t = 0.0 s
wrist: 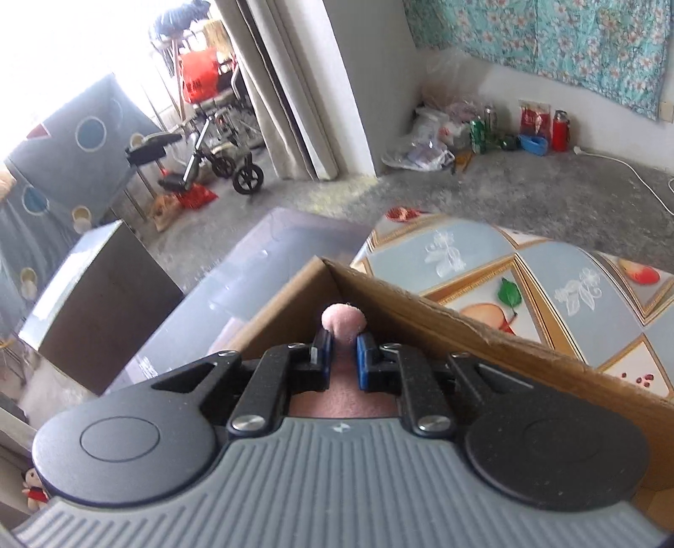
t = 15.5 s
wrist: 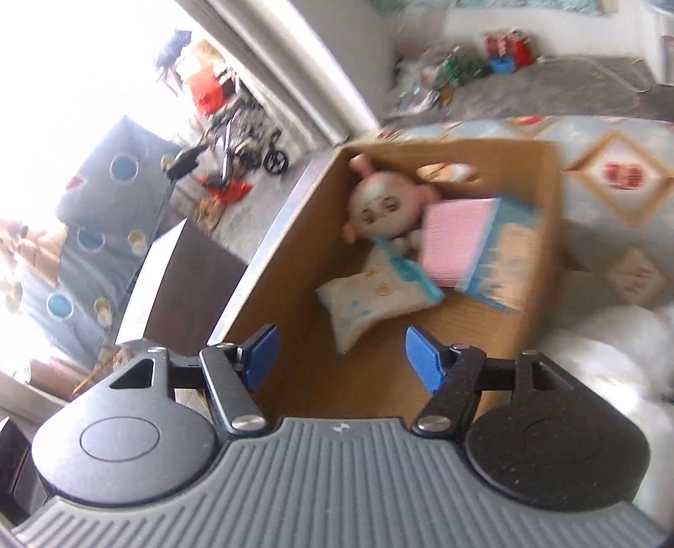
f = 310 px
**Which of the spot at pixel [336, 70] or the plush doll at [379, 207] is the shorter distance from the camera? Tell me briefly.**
The plush doll at [379, 207] is closer to the camera.

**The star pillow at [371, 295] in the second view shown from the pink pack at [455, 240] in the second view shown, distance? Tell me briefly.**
About 12.1 centimeters apart.

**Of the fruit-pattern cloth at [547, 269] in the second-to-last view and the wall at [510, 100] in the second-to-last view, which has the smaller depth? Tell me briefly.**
The fruit-pattern cloth.

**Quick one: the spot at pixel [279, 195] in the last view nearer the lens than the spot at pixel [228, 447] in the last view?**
no

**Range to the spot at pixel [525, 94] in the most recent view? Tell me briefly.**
Close to 119.9 centimeters.

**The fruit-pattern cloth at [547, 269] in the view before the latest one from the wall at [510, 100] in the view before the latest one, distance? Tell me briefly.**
approx 149.6 centimeters

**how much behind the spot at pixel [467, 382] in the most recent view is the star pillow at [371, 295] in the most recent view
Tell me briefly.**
The gap is 31.2 centimeters.

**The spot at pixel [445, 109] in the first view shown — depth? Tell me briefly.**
Approximately 142.6 centimeters.

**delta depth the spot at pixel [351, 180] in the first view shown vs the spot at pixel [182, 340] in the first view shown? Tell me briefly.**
Around 112.6 centimeters, I think.

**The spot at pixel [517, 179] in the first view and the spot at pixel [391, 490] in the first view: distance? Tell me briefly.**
About 138.1 centimeters apart.

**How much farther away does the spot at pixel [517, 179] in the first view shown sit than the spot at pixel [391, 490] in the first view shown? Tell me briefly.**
111.1 centimeters.

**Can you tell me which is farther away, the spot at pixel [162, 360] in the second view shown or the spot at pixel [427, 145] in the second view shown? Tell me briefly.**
The more distant is the spot at pixel [427, 145] in the second view shown.

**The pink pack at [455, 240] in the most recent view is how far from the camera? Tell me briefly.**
I'd estimate 33.7 centimeters.

